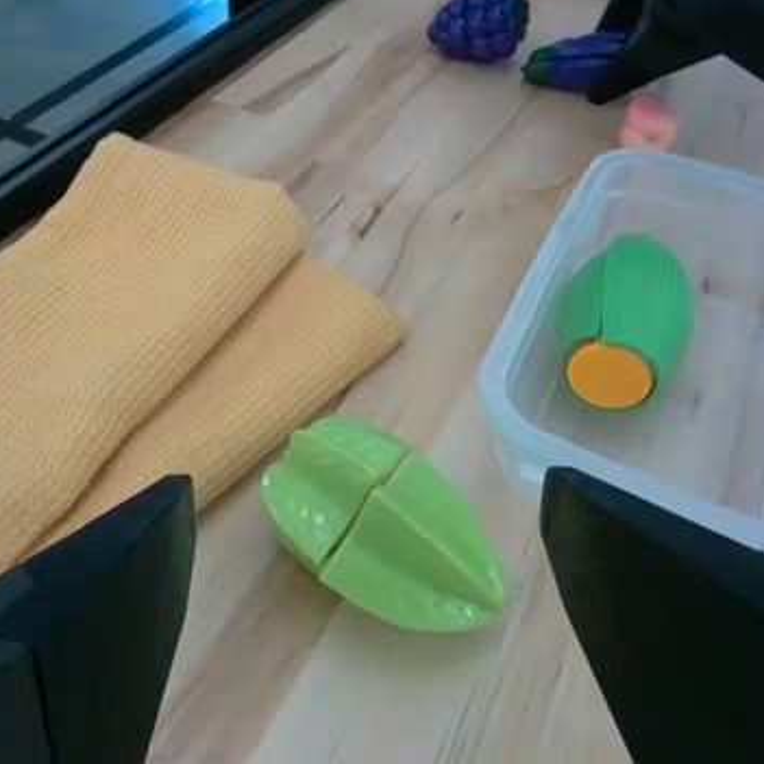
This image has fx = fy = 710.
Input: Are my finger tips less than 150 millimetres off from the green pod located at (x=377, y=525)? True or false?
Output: true
